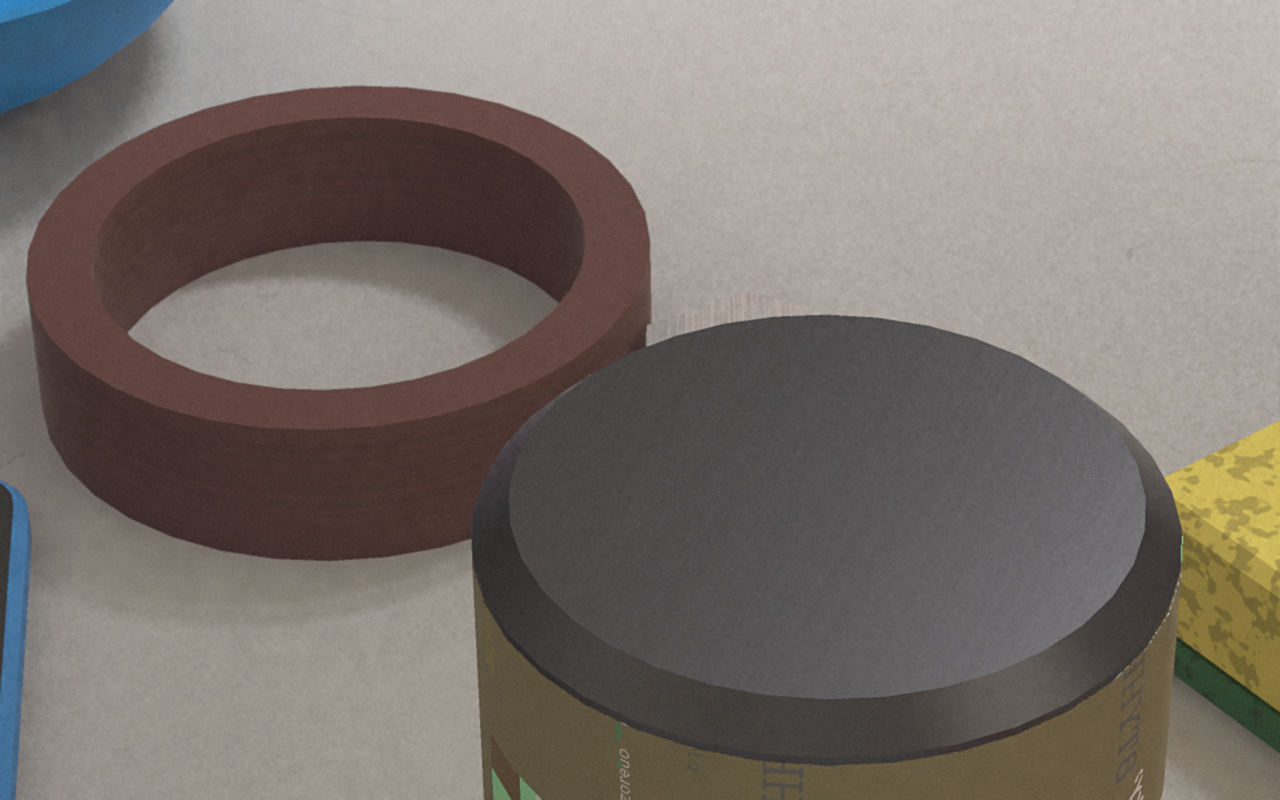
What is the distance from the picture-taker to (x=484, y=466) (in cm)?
57.3

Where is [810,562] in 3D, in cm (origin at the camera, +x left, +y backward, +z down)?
(-1.7, -39.5, 1.6)

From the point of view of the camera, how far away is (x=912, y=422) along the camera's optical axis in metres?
0.41

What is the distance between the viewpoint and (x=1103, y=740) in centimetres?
39.1

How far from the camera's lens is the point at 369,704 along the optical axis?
21.60 inches

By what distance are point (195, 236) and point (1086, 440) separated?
0.829 feet

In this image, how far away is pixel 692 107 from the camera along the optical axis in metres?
0.68

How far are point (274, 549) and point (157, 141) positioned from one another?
0.09 m

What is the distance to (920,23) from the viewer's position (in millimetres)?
701

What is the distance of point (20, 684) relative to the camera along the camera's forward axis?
54.7 centimetres

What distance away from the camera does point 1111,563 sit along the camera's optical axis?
39.4cm

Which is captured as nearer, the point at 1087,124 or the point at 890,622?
the point at 890,622

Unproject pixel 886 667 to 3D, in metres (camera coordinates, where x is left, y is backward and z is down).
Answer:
(-0.024, -0.381, 0.026)

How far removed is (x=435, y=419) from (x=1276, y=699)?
12.7cm

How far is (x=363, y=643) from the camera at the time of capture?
0.56 meters

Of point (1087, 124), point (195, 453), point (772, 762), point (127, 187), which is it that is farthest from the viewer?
point (1087, 124)

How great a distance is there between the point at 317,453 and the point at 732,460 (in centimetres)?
16.4

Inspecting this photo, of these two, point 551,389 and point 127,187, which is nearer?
point 551,389

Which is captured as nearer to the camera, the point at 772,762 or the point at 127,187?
the point at 772,762

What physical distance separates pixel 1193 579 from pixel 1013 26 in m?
0.19

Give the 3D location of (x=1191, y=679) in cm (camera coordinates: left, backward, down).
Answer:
(-7.7, -54.7, 3.9)

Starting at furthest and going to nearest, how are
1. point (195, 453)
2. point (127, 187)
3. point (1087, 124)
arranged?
point (1087, 124)
point (127, 187)
point (195, 453)

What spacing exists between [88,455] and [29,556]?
21 mm
